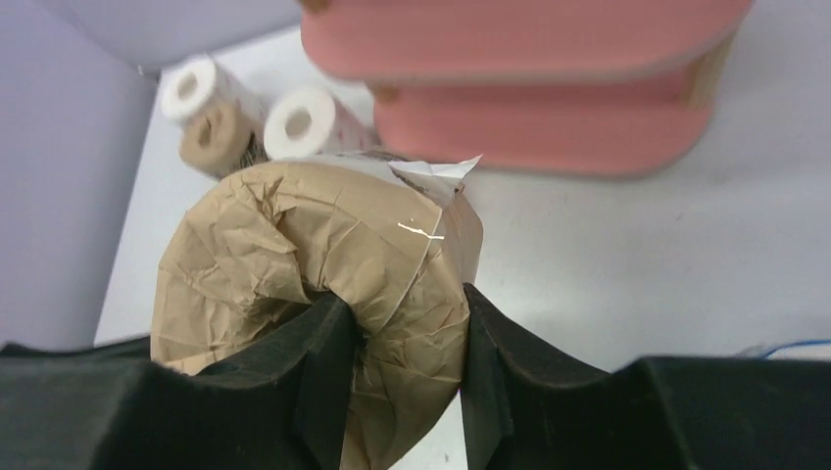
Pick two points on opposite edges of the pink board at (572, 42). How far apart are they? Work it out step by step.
Real size ≈ 35.6 cm
Opposite edges: (303, 42), (719, 42)
Size in the image = 719 - 303 = 416 px
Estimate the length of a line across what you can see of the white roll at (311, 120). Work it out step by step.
Real size ≈ 11.4 cm
Opposite edges: (265, 127), (353, 115)
Size in the image = √((353 - 265)² + (127 - 115)²) = 89 px
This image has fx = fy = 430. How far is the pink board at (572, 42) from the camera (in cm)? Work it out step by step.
Depth = focal length × real size / size in the image = 430 × 35.6 / 416 = 36.8 cm
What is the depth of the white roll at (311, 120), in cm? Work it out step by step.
Depth = focal length × real size / size in the image = 430 × 11.4 / 89 = 55.1 cm
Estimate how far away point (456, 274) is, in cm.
12.2
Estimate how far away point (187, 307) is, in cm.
13.4
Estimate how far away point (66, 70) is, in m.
0.76
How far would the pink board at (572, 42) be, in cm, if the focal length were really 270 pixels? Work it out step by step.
Depth = focal length × real size / size in the image = 270 × 35.6 / 416 = 23.1 cm
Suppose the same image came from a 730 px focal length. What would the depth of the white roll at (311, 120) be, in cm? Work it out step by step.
Depth = focal length × real size / size in the image = 730 × 11.4 / 89 = 93.5 cm
